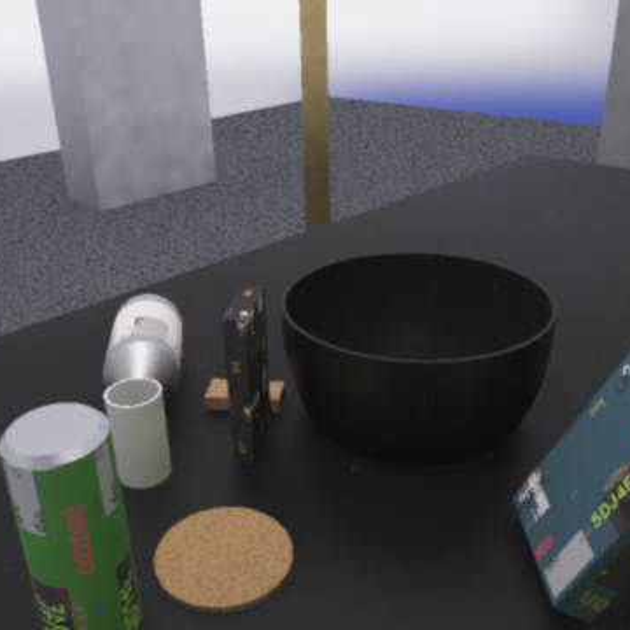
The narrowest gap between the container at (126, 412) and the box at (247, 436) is 1.8 inches.
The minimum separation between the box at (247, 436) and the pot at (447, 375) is 0.5 inches.
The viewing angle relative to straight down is 65°.
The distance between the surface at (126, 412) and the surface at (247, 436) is 3.6 inches.
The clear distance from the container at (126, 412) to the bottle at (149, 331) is 1.0 inches.
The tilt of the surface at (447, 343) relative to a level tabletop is 67°.
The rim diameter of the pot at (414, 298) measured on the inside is 7.8 inches.
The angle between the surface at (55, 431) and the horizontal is 0°.
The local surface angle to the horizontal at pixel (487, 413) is 81°.
